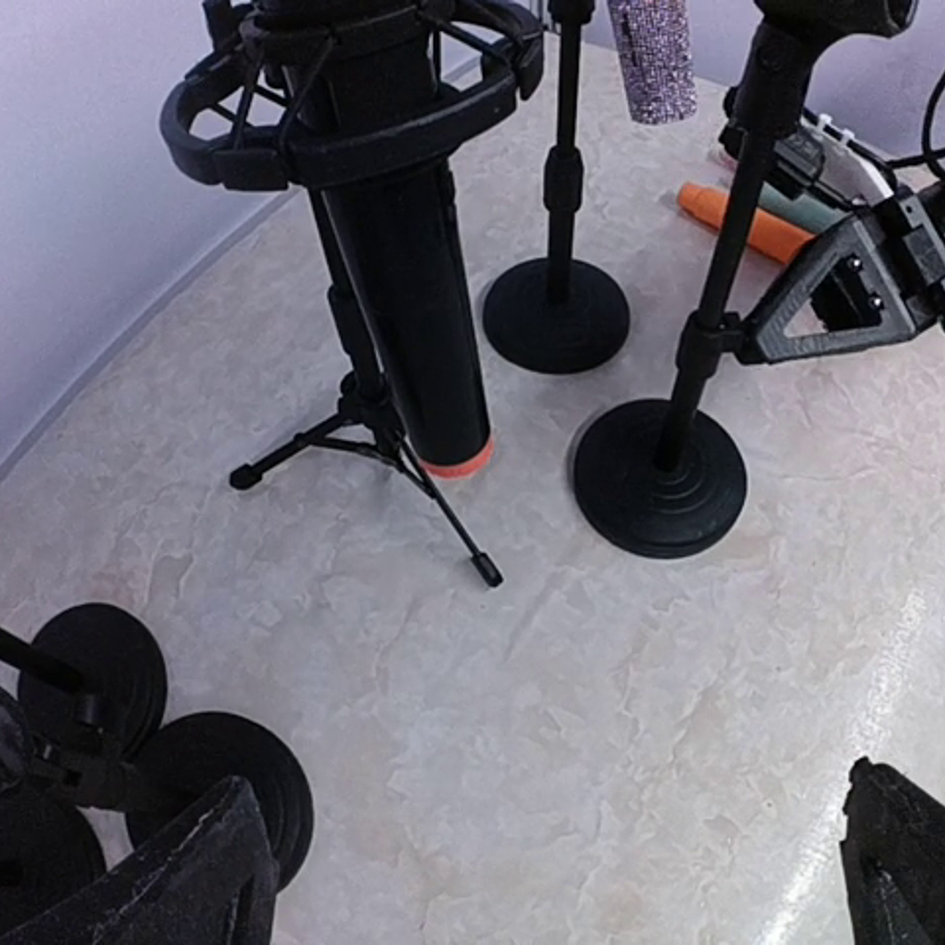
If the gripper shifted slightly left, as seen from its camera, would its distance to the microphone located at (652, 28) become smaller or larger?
larger

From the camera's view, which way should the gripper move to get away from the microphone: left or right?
left

